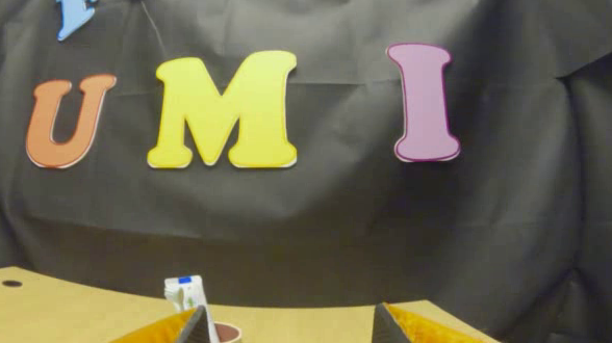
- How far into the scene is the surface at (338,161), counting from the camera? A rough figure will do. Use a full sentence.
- In camera coordinates, the surface at (338,161) has a depth of 690 millimeters.
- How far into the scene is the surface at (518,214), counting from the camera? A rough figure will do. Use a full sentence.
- In camera coordinates, the surface at (518,214) has a depth of 642 millimeters.
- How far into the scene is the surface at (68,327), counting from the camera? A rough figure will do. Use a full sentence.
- In camera coordinates, the surface at (68,327) has a depth of 416 millimeters.
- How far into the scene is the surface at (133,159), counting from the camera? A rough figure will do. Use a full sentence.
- In camera coordinates, the surface at (133,159) has a depth of 745 millimeters.
